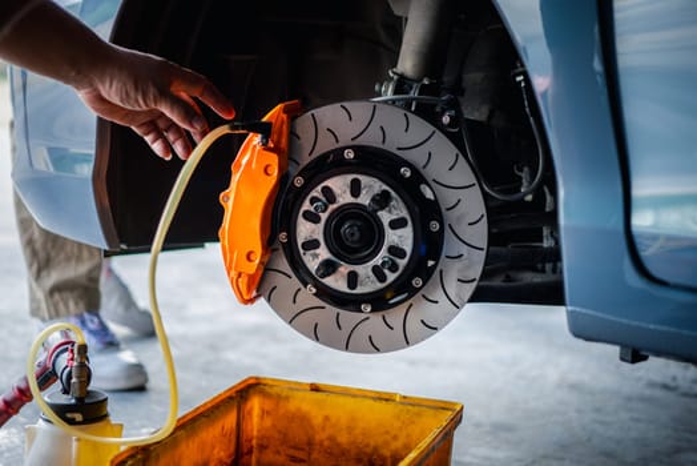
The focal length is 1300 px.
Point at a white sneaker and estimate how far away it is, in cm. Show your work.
Position in the image: (109, 357)
Opposite edges: (80, 314), (132, 389)
Span in the image = sqrt((132 - 80)^2 + (389 - 314)^2) = 91 px
True span ≈ 19.0 cm
Depth = focal length * true span / span in the image = 1300 * 19.0 / 91 = 271.4 cm
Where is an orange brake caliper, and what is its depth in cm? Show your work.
Position in the image: (253, 203)
Opposite edges: (237, 298), (279, 104)
Span in the image = sqrt((279 - 237)^2 + (298 - 104)^2) = 198 px
True span ≈ 28.8 cm
Depth = focal length * true span / span in the image = 1300 * 28.8 / 198 = 189.1 cm
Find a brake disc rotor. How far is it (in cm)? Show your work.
Position in the image: (373, 229)
Opposite edges: (365, 352), (383, 104)
Span in the image = sqrt((383 - 365)^2 + (352 - 104)^2) = 249 px
True span ≈ 35.8 cm
Depth = focal length * true span / span in the image = 1300 * 35.8 / 249 = 186.9 cm
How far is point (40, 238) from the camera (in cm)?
270.9
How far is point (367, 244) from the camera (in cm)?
186.0
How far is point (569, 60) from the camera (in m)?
1.637
